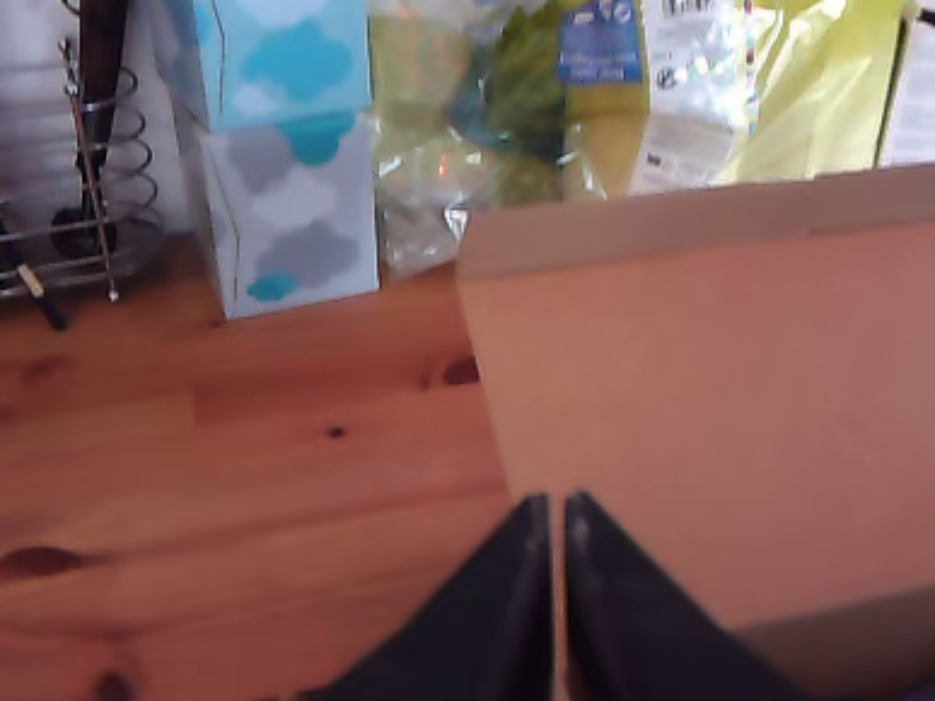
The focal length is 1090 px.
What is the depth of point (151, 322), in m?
0.655
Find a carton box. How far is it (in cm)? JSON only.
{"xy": [829, 397], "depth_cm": 38.4}
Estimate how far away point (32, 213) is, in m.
0.691
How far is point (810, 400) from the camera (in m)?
0.382
